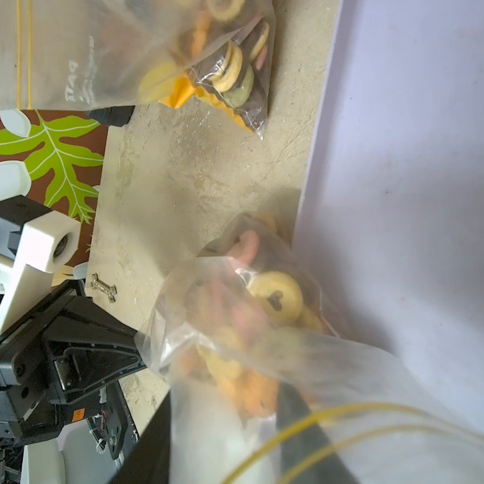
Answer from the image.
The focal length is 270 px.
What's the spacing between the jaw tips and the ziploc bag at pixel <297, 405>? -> 25mm
